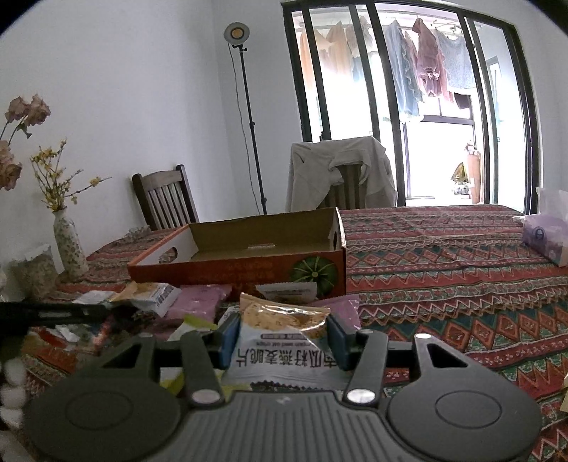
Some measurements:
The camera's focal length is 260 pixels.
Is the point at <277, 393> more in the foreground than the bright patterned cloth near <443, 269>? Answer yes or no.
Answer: Yes
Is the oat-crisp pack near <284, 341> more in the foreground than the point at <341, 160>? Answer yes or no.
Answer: Yes
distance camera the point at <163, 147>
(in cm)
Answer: 116.4 cm
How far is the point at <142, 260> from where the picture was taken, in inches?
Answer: 15.8 in
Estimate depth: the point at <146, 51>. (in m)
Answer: 0.894 m
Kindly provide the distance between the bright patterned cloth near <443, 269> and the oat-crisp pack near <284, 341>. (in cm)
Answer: 34.8 cm
